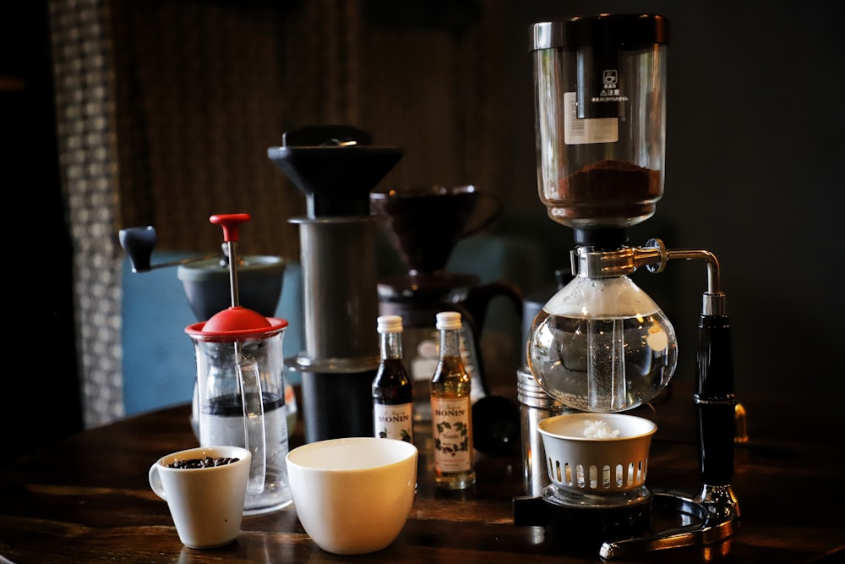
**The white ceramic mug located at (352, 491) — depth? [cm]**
Depth: 90.4 cm.

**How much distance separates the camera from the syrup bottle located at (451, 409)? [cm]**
103.6 cm.

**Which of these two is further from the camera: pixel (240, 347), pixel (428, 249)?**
Pixel (428, 249) is deeper.

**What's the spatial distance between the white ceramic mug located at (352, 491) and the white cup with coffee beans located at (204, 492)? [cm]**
About 10.3 cm apart.

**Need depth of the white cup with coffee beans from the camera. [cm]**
About 92.5 cm from the camera.

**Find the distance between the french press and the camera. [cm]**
I'd estimate 100.0 cm.

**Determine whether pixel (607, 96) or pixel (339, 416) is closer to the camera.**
Pixel (607, 96) sits closer.

